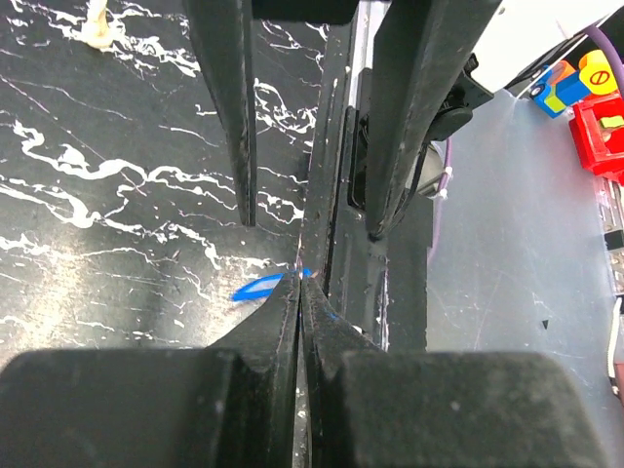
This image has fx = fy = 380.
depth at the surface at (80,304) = 10.5 in.
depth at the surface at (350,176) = 16.5 in.
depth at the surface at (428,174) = 18.7 in.
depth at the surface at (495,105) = 23.8 in.
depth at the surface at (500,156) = 22.3 in.
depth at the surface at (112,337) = 10.6 in.
